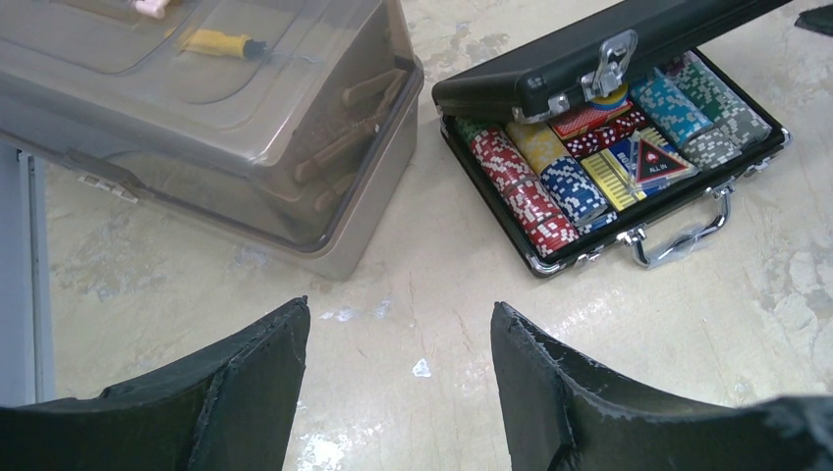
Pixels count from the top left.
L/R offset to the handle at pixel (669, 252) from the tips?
24.6 centimetres right
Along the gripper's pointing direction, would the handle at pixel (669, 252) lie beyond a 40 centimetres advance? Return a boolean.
false
